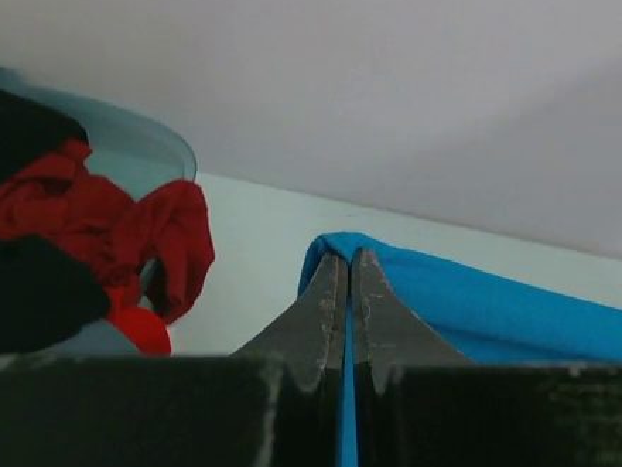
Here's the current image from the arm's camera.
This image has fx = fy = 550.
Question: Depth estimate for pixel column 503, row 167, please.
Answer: 70.7 centimetres

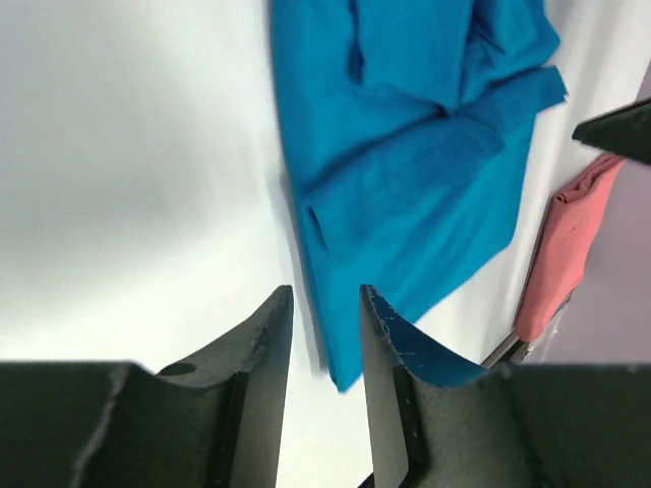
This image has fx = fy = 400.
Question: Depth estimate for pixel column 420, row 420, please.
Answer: 5.6 centimetres

